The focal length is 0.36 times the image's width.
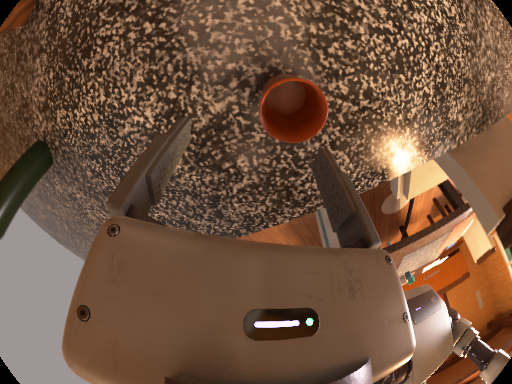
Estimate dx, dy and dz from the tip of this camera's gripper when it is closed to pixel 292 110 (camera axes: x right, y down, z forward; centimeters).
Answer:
(3.9, -4.8, 3.8)

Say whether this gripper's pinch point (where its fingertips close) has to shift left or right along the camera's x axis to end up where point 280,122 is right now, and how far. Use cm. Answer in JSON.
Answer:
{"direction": "right", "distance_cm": 2.4}

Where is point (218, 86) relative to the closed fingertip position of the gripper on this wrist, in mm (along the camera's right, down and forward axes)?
(-39, -72, 27)

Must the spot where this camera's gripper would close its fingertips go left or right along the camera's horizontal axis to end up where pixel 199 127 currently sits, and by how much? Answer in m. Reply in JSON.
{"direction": "left", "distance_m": 0.067}

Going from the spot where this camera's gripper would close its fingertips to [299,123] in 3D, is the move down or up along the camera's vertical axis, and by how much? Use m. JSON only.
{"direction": "up", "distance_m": 0.027}

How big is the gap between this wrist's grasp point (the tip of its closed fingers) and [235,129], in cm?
7.6

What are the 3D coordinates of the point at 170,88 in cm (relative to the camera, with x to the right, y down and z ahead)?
(-9.4, -11.4, 16.4)

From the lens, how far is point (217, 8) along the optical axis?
107 mm

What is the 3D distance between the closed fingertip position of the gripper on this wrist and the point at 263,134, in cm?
7.5

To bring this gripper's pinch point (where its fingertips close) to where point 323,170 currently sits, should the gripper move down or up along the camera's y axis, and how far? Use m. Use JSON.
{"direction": "down", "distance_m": 0.022}

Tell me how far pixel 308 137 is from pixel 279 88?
0.063 meters

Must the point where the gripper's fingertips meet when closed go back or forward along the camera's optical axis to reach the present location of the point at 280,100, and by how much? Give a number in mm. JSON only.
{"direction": "forward", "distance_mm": 30}

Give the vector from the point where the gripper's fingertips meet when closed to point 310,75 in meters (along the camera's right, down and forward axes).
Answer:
(0.057, -0.082, 0.017)

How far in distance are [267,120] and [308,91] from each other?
0.168 feet

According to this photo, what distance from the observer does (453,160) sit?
0.961 feet

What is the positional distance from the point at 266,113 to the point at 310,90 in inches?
1.82

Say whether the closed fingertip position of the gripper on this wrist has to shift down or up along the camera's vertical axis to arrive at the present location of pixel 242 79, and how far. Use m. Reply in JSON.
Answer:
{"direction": "up", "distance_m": 0.076}

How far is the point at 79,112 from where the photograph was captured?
16.1 cm

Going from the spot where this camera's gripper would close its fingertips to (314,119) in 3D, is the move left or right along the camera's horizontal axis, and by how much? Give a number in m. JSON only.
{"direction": "right", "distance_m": 0.052}

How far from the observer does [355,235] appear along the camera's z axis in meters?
0.090
